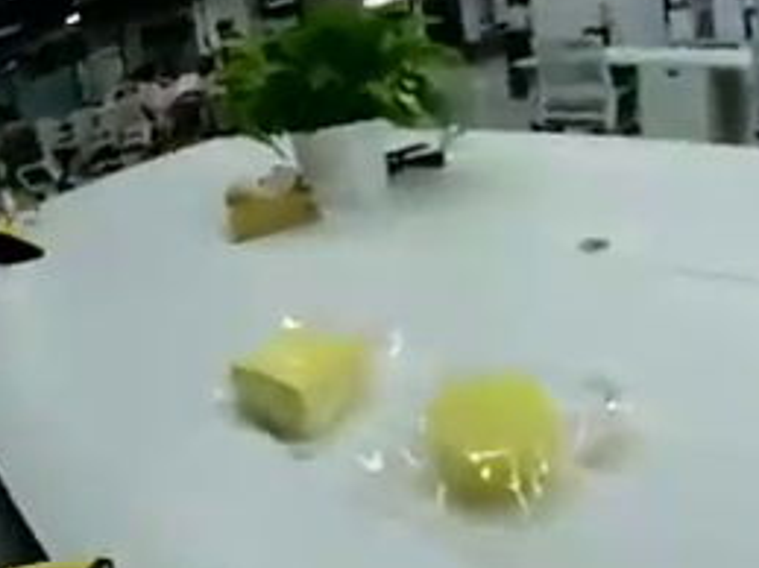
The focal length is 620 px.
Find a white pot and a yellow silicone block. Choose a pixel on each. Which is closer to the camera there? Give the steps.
White pot: pixel (344, 159), depth ≈ 90.0 cm
Yellow silicone block: pixel (493, 423), depth ≈ 34.9 cm
Depths: 34.9 < 90.0
Closer: yellow silicone block
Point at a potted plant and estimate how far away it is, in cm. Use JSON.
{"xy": [350, 71], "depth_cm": 84.5}
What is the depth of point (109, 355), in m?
0.57
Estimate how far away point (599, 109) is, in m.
3.31
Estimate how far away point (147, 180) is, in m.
1.49
